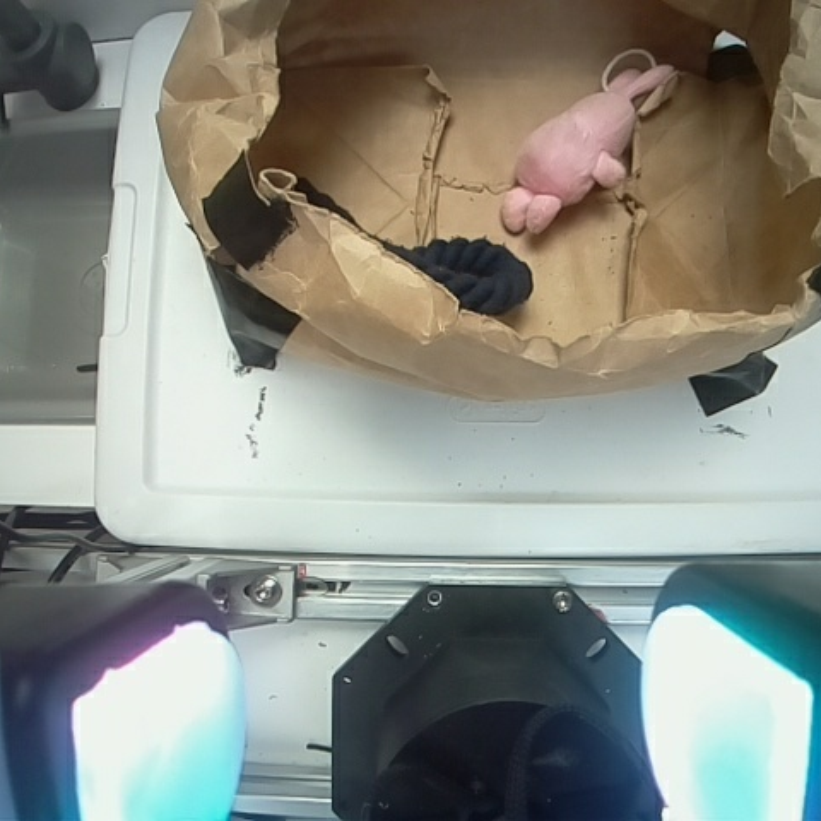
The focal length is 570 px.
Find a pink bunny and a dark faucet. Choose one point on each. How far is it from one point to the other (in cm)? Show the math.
Pink bunny: pixel (578, 147), depth ≈ 25.9 cm
Dark faucet: pixel (23, 60), depth ≈ 27.9 cm
Gap in the image plane ≈ 29.8 cm
Depth gap = 27.9 − 25.9 = 2.0 cm
Distance = √(gap in the image plane² + depth gap²) = √(29.8² + 2.0²) = 29.9 cm
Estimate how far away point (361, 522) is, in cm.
28.6
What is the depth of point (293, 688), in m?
0.286
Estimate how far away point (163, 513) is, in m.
0.289
